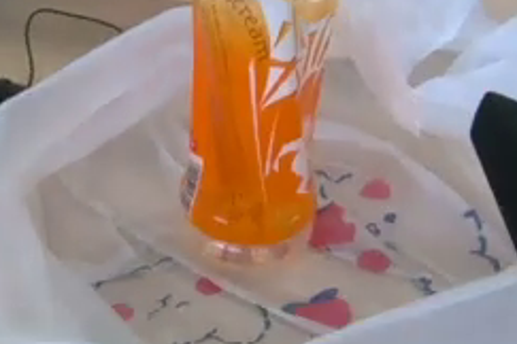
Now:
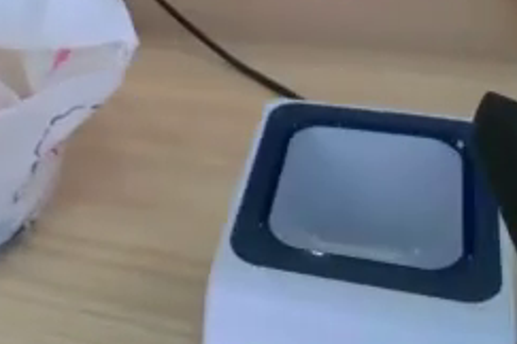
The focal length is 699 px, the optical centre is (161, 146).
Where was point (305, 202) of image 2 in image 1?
out of view
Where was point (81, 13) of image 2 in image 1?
out of view
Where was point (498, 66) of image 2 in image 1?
out of view
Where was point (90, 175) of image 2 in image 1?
out of view
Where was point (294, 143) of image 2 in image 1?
out of view
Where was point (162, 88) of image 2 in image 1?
out of view
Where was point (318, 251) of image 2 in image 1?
out of view
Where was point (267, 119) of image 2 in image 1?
out of view
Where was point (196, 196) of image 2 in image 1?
out of view
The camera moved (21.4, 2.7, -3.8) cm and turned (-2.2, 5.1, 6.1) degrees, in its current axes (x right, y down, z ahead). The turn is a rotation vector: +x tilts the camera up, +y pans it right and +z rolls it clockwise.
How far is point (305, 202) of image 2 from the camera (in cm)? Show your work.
In image 1: out of view, so can't triangulate
Depth ~ 26.0 cm
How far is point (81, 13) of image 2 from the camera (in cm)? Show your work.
In image 1: out of view, so can't triangulate
Depth ~ 36.9 cm
